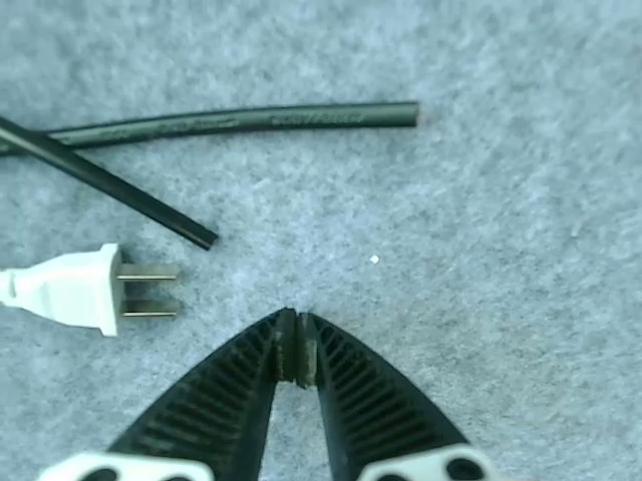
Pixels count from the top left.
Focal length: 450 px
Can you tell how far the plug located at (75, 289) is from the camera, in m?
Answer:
approx. 0.113 m
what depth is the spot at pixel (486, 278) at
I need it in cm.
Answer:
approx. 12.4 cm
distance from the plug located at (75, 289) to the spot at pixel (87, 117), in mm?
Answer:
approx. 42 mm
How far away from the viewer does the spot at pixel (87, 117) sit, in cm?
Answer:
approx. 10.5 cm
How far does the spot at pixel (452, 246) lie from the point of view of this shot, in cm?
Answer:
approx. 11.9 cm
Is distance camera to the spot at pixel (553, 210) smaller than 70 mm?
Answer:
no
